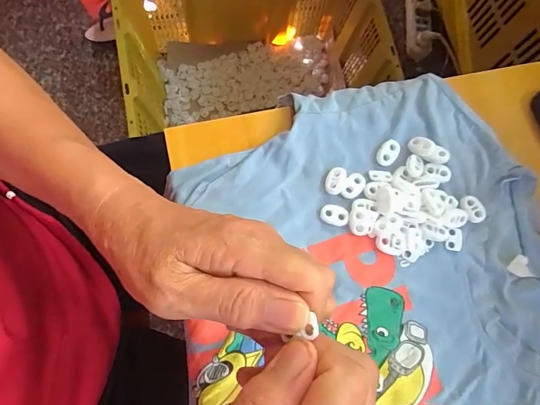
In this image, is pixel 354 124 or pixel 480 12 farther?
pixel 480 12

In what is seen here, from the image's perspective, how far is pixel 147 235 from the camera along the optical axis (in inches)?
7.24

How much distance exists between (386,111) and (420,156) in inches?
1.89

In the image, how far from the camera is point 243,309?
165 millimetres

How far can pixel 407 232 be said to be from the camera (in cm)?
29.2

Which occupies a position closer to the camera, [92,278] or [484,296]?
[484,296]

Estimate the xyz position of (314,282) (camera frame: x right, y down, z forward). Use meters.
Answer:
(0.020, 0.035, 0.165)

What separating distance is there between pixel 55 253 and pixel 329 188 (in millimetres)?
242

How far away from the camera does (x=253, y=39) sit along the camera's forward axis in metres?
0.90

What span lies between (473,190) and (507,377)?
14.4 cm

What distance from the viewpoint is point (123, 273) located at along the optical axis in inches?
7.28

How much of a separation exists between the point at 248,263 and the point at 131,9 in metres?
0.74

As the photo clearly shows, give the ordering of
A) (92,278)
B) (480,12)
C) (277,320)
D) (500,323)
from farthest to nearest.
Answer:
(480,12) → (92,278) → (500,323) → (277,320)

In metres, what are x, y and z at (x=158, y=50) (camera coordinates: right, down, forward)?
(-0.249, -0.340, 0.847)

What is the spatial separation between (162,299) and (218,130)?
17.8cm

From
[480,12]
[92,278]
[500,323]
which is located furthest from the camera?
[480,12]

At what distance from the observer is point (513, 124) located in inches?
12.92

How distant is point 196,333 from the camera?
0.28 metres

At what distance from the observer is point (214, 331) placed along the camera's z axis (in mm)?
274

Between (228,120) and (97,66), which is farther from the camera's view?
(97,66)

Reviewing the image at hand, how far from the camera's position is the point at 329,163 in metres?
0.31

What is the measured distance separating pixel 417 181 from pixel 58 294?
30.2 centimetres

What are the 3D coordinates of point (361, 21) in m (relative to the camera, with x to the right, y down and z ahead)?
(0.185, -0.367, 0.766)
